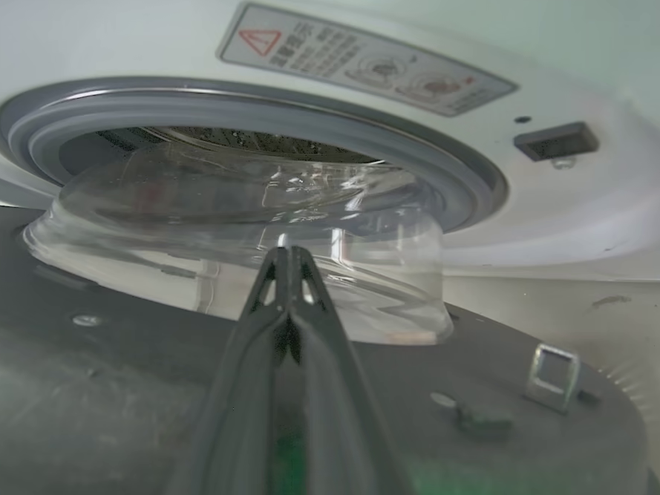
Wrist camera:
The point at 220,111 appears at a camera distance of 131 millimetres.
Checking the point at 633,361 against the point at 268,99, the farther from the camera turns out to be the point at 633,361.
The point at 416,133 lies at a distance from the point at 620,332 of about 525 millimetres.
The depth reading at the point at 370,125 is 140 millimetres.
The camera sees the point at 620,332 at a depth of 514 millimetres.
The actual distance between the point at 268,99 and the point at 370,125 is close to 40 millimetres.
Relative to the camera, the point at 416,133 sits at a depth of 143 millimetres.
